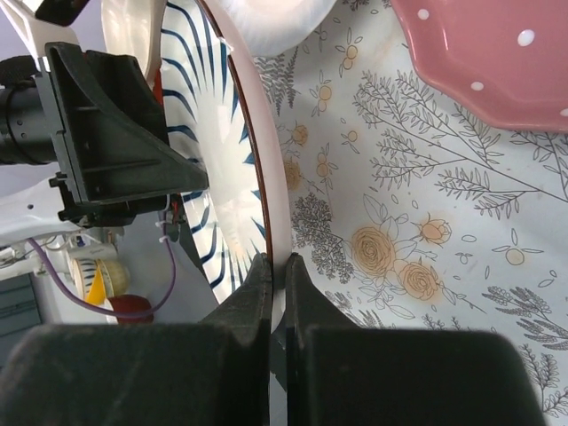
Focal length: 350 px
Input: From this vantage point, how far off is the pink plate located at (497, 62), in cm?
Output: roughly 17.2 cm
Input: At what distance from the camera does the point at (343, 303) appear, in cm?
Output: roughly 30.2 cm
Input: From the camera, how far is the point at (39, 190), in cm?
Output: roughly 43.4 cm
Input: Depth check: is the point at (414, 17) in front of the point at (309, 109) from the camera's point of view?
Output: yep
